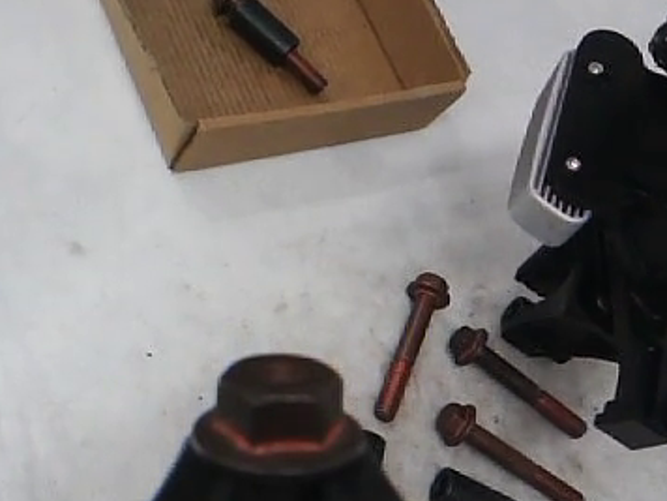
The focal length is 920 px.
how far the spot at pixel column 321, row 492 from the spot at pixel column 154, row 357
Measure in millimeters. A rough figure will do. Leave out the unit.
283
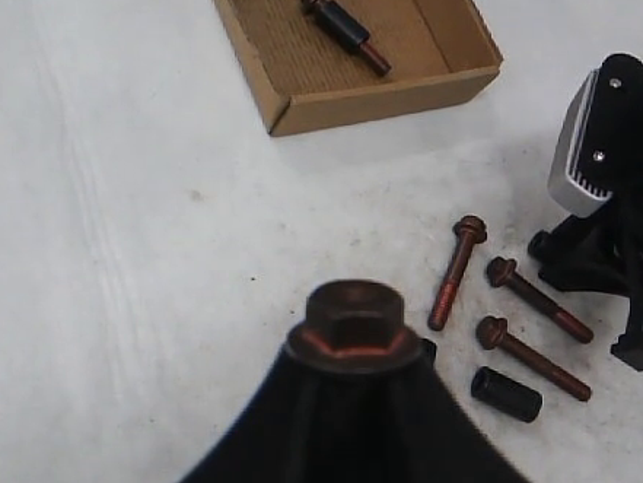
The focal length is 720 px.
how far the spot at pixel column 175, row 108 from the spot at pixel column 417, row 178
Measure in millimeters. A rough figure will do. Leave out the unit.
153
